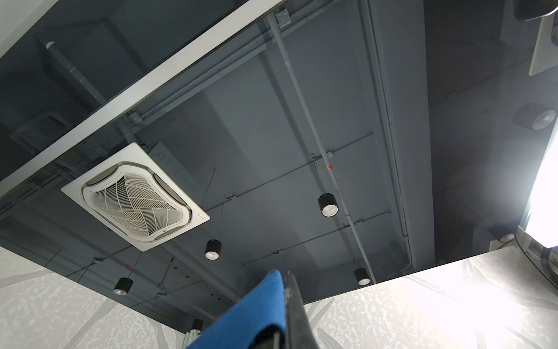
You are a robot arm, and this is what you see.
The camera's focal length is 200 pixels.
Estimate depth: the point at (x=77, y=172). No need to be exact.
about 75 inches
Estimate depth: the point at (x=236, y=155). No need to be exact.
about 102 inches
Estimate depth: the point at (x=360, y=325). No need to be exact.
about 21 inches
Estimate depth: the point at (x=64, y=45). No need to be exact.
about 71 inches
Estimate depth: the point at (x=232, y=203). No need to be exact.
about 120 inches
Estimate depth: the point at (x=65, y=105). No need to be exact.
about 83 inches
